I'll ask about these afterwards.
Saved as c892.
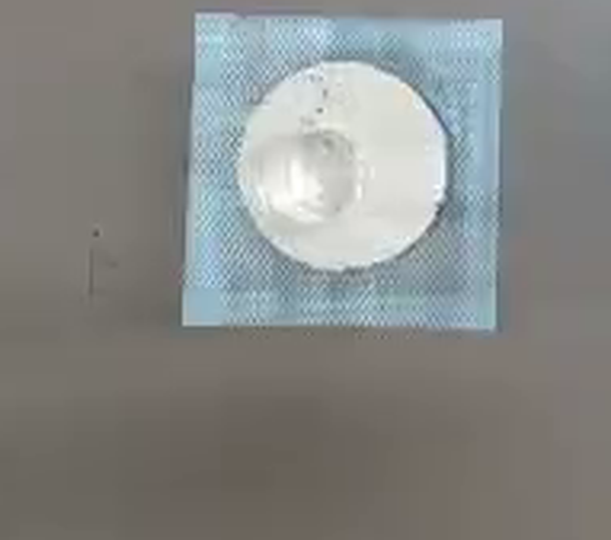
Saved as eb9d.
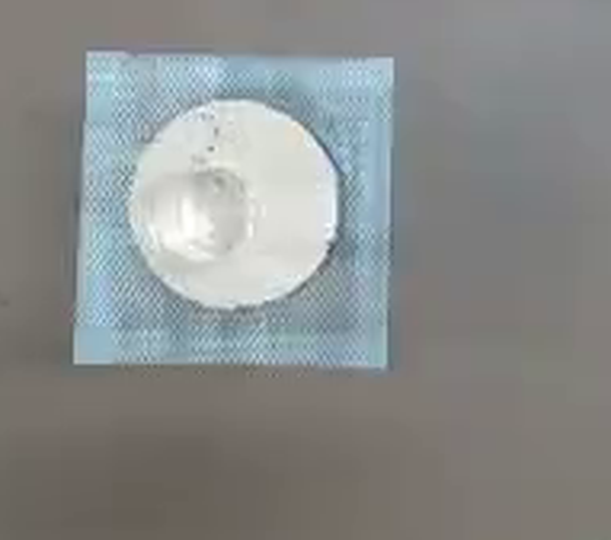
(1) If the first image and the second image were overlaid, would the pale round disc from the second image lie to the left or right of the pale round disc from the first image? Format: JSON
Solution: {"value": "left"}
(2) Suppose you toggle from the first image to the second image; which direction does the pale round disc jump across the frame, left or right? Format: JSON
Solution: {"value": "left"}
